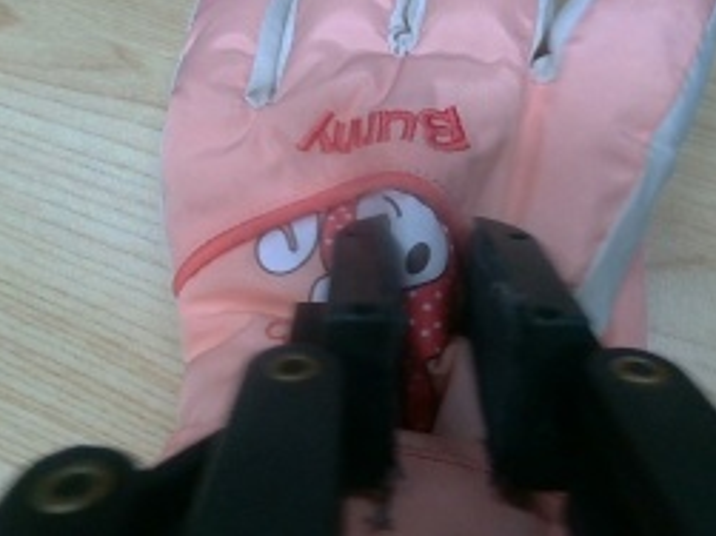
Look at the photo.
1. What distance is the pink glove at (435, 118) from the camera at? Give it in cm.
about 9.9 centimeters
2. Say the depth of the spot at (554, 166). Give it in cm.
about 10.8 centimeters
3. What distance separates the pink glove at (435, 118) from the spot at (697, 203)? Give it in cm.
about 8.3 centimeters
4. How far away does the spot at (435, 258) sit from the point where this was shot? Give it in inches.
about 3.8 inches
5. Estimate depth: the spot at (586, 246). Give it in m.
about 0.105 meters
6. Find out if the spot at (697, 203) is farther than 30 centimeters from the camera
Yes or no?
no
